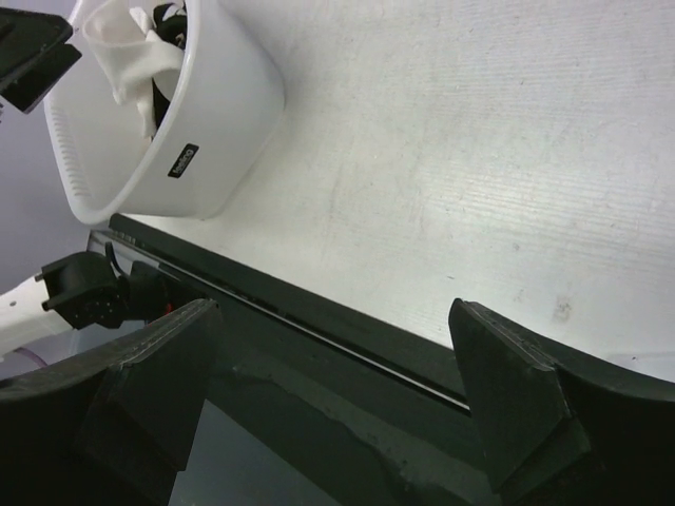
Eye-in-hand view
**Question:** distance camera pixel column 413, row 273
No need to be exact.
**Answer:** 37 cm or so.

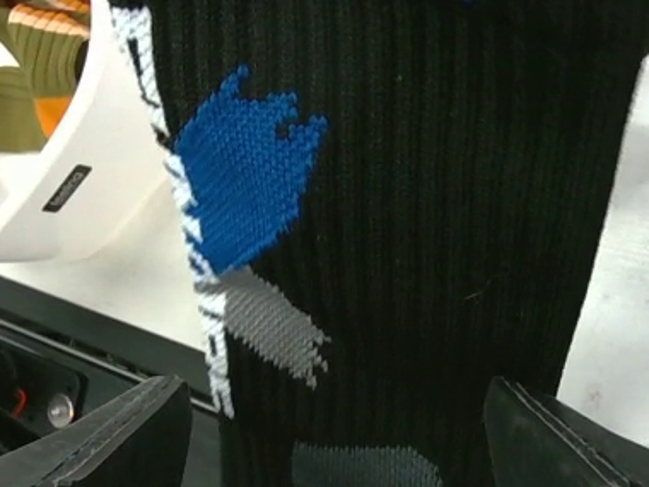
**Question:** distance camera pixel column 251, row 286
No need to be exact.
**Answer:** 14 cm or so.

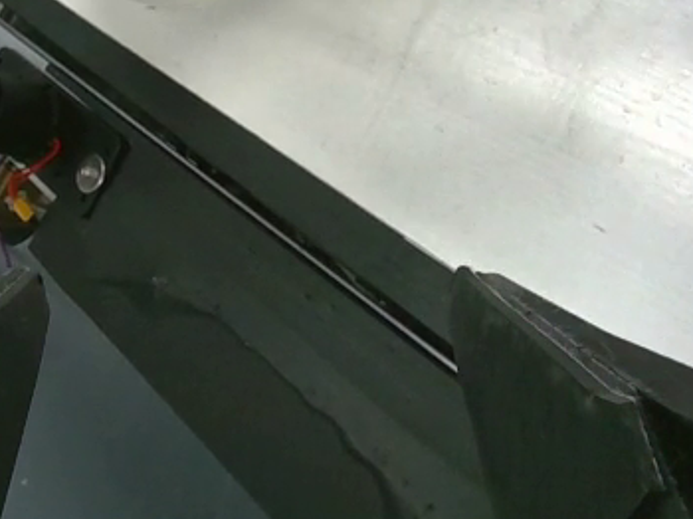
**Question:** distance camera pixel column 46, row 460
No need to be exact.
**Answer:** 57 cm or so.

